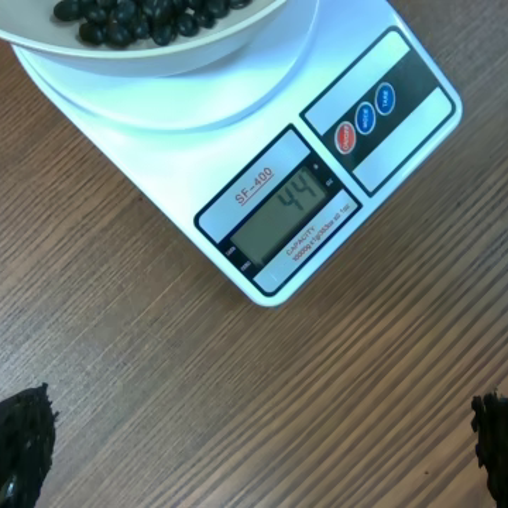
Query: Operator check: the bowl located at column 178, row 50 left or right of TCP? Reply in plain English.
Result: The bowl located at column 178, row 50 lies to the gripper's left.
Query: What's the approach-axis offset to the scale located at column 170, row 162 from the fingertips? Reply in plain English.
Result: In the gripper's forward direction, the gap from the tips to the scale located at column 170, row 162 measures 0.139 m.
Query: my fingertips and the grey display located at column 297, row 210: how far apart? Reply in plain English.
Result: From the fingertips, the distance to the grey display located at column 297, row 210 comes to 0.144 m.
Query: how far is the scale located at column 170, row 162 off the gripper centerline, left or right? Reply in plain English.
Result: With respect to the gripper tips, the lateral displacement of the scale located at column 170, row 162 is 0.049 m left.
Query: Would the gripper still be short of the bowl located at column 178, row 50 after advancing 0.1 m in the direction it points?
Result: No.
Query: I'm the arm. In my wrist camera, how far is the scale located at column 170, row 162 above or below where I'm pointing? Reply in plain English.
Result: In tool coordinates, the vertical delta from the gripper's pointing axis to the scale located at column 170, row 162 is 0.017 m up.
